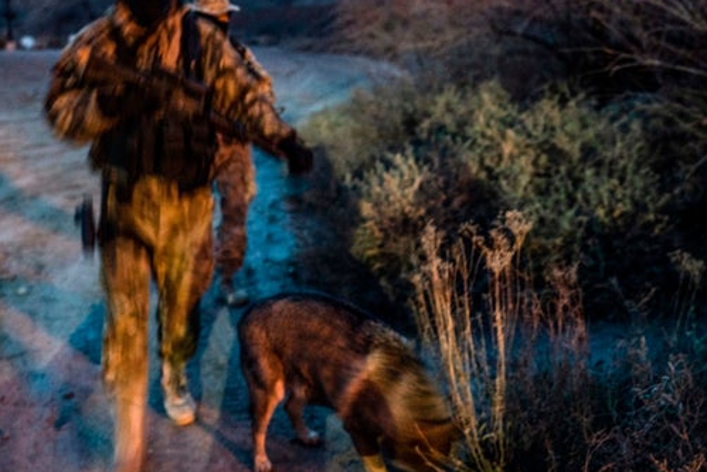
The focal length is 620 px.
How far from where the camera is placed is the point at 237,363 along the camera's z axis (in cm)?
382

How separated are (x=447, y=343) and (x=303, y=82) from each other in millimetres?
14401

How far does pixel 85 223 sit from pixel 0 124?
8089mm

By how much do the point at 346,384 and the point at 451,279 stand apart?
1.85 m

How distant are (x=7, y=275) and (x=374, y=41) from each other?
6329 mm

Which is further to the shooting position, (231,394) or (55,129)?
(231,394)

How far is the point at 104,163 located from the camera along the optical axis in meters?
2.68

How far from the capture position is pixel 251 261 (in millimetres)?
5339

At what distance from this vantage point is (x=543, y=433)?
8.75 ft

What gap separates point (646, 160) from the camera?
515cm

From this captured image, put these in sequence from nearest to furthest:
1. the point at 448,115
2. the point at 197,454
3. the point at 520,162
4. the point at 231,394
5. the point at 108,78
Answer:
the point at 108,78 → the point at 197,454 → the point at 231,394 → the point at 520,162 → the point at 448,115

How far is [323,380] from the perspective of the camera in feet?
8.81

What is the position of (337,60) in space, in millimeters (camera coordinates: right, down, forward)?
(-557, -6193, 21741)

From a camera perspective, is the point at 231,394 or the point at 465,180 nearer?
the point at 231,394

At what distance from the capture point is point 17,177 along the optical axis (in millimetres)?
7043

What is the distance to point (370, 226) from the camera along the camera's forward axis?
15.2 ft

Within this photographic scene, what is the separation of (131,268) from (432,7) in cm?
600

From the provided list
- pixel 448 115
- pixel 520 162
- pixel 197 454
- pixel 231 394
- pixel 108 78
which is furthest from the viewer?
pixel 448 115

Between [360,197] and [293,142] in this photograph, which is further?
[360,197]

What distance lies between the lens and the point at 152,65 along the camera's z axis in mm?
2587

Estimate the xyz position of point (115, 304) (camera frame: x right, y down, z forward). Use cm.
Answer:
(-107, 31, 275)

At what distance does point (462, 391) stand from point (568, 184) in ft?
7.82

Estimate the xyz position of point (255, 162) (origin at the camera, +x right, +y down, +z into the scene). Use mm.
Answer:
(-1353, -1019, 8510)
